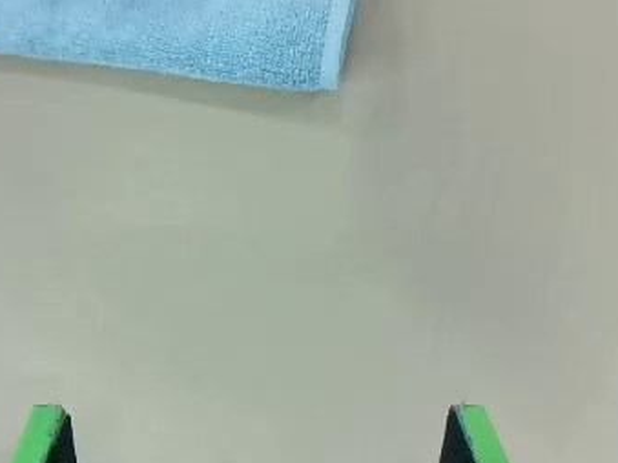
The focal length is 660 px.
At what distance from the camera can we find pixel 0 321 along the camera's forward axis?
12.80 inches

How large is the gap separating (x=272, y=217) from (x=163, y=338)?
0.085m

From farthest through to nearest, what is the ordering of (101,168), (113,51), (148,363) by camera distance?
(148,363), (101,168), (113,51)

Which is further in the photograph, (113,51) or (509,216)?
(509,216)

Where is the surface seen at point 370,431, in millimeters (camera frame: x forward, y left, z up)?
(337, -34, -105)

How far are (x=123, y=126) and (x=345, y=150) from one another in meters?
0.102

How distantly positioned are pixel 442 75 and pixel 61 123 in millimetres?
176

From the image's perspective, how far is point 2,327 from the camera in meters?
0.326

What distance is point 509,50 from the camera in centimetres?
27.8

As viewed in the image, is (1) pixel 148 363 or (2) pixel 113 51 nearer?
(2) pixel 113 51

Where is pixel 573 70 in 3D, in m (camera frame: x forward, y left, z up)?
(0.279, -0.121, 0.073)

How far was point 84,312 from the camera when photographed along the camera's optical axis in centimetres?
32.2

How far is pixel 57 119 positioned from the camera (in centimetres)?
29.2

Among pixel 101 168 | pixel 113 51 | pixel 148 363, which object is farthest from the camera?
pixel 148 363

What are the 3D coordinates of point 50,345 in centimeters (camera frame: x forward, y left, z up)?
(32.8, 13.7, -6.1)

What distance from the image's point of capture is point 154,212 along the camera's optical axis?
30.5 cm

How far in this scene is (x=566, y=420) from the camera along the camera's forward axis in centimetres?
33.2

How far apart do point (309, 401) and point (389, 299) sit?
6.9 cm

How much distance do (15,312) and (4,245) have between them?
0.038 metres

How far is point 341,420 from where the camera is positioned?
0.335m

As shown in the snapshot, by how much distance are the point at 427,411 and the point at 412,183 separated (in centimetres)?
12.1

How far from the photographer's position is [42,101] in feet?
0.951
